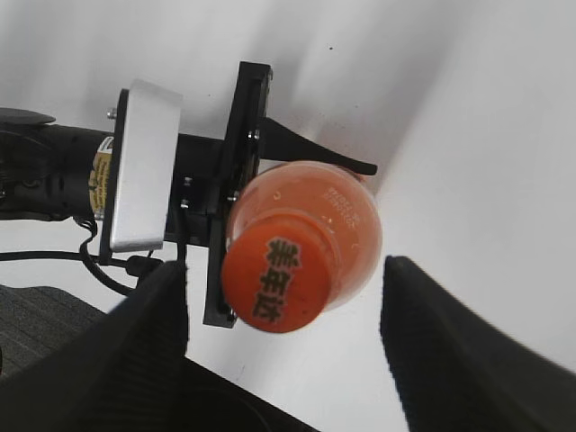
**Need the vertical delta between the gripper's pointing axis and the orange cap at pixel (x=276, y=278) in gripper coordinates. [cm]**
0.8 centimetres up

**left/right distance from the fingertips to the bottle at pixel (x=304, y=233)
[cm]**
0.5 centimetres to the right

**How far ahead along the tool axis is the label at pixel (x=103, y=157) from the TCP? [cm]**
14.3 centimetres

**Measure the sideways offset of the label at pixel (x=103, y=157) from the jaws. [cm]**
10.2 centimetres to the left

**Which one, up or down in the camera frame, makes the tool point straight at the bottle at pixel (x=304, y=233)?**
up

